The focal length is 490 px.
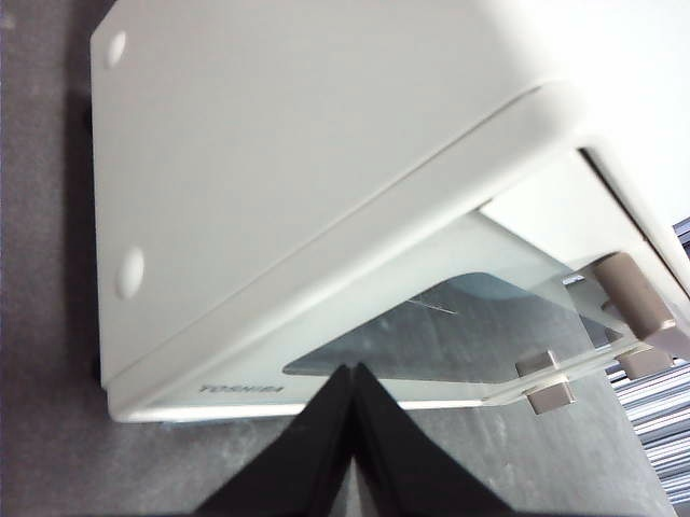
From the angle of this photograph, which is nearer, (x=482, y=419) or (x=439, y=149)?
(x=439, y=149)

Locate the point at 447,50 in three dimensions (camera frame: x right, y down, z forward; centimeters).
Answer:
(2.1, -4.7, 11.0)

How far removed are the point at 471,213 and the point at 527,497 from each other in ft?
1.435

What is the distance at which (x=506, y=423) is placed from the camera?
1.643 feet

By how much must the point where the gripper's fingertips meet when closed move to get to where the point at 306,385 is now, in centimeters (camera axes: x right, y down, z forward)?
(-2.1, 2.6, 9.4)

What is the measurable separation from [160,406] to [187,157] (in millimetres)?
91

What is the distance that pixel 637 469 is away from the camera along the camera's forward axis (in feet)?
2.655

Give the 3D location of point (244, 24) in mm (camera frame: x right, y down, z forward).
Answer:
(-37, -80, 168)

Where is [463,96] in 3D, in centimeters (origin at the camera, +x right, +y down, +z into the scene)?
(2.3, -3.5, 10.5)

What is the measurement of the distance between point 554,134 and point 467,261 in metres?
0.050

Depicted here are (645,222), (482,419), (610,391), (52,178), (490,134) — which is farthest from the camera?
(610,391)

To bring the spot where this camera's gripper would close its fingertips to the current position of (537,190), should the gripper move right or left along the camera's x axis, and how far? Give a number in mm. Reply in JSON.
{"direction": "right", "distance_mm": 39}

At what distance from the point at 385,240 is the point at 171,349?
0.084 metres

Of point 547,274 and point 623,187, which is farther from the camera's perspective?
point 547,274

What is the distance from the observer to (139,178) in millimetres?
195

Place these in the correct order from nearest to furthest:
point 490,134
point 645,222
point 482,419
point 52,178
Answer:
point 490,134
point 645,222
point 52,178
point 482,419

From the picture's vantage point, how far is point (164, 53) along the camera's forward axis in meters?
0.205

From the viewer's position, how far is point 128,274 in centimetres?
18.3

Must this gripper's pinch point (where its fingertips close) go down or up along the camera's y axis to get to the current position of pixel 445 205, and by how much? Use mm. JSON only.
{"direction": "up", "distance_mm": 41}

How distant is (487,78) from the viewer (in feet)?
0.334

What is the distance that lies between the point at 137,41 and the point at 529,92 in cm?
19.9

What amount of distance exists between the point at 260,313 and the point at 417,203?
0.055 m

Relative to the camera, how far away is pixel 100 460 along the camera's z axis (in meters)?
0.193

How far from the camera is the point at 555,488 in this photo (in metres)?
0.515

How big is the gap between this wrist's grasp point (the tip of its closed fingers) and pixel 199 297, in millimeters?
58

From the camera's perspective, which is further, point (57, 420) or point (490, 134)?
point (57, 420)

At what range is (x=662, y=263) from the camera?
174 mm
